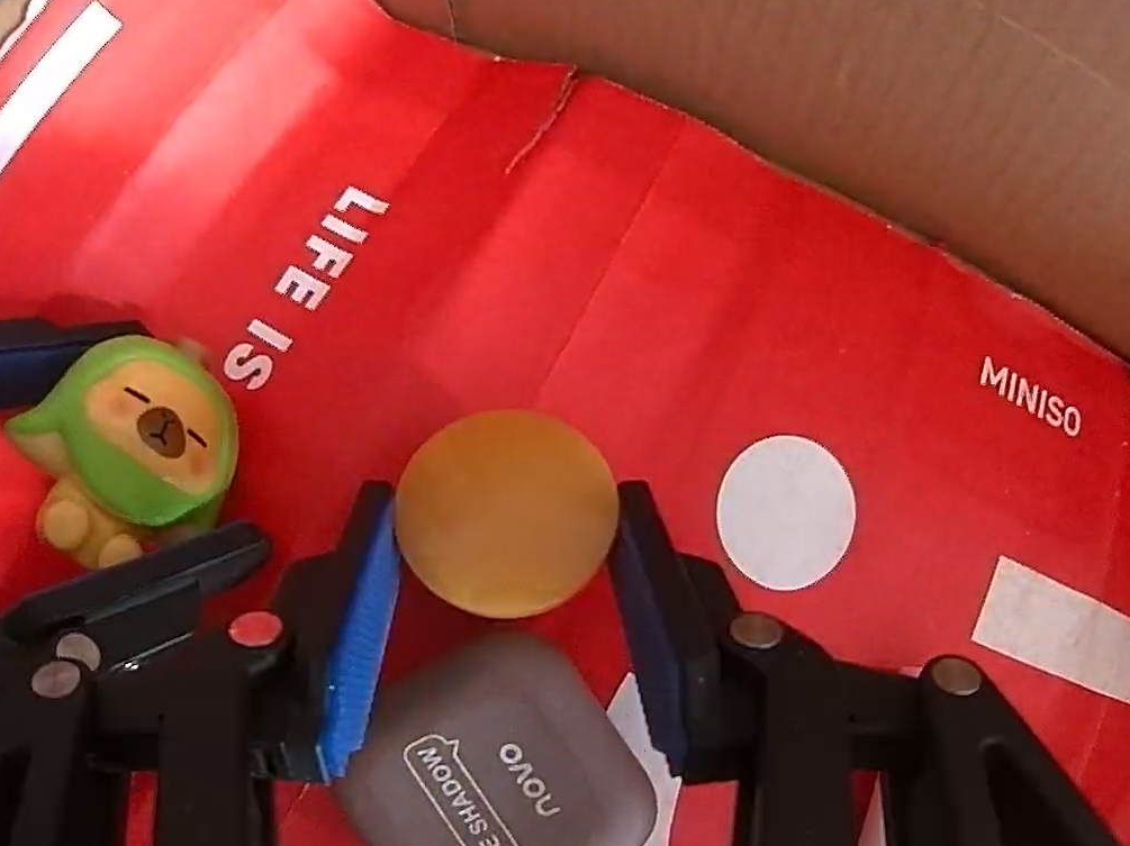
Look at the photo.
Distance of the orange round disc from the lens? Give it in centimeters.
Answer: about 11 centimeters
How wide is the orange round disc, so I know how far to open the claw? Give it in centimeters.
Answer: about 4 centimeters
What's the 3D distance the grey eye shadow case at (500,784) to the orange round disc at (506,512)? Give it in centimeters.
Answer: about 5 centimeters
